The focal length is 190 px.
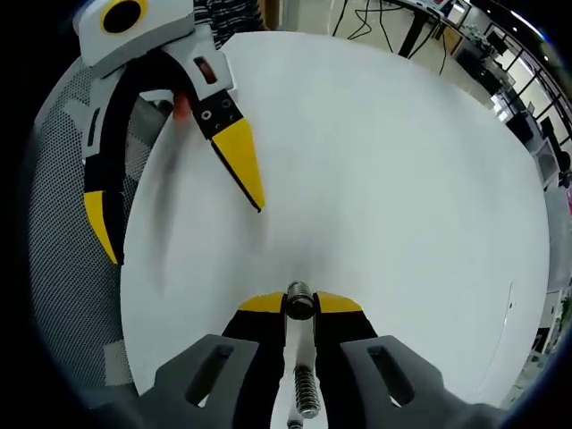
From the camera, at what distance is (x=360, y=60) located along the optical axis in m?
0.228

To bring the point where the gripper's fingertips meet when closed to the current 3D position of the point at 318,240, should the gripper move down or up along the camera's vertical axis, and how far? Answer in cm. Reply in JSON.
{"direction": "up", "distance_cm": 3.8}

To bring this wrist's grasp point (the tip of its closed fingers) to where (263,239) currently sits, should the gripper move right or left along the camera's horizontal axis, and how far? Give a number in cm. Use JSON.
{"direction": "left", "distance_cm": 2.8}

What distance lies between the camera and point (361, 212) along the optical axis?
158 millimetres

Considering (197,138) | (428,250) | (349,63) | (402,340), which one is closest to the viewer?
(402,340)

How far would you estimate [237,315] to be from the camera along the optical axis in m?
0.077

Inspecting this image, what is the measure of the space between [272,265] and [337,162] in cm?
11.0

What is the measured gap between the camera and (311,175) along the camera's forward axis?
16.6 cm

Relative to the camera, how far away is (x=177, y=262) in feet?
0.467

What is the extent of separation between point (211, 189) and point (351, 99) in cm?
19.2

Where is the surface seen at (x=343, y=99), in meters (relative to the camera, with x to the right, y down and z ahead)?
(0.062, -0.137, 0.196)

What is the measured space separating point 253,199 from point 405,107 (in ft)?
0.808

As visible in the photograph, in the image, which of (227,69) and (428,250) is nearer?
(227,69)

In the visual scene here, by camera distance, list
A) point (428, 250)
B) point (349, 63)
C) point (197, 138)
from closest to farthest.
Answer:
point (428, 250), point (197, 138), point (349, 63)

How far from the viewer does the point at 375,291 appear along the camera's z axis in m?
0.140

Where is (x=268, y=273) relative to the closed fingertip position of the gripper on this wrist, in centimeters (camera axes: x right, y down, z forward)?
(-2.3, -1.3, 1.8)

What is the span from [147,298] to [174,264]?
0.177ft

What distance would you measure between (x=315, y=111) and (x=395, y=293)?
0.661 ft

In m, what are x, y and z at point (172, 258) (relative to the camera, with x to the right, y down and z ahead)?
(-0.109, 0.042, 0.143)

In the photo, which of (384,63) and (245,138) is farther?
(384,63)

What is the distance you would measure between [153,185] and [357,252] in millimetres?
213

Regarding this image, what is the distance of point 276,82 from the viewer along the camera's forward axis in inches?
7.93

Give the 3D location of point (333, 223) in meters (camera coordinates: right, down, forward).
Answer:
(0.034, 0.010, 0.155)

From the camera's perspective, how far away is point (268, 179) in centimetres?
16.5

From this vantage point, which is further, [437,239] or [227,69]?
[437,239]

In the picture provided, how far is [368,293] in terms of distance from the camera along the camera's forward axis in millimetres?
140

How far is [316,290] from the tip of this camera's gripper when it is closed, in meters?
0.021
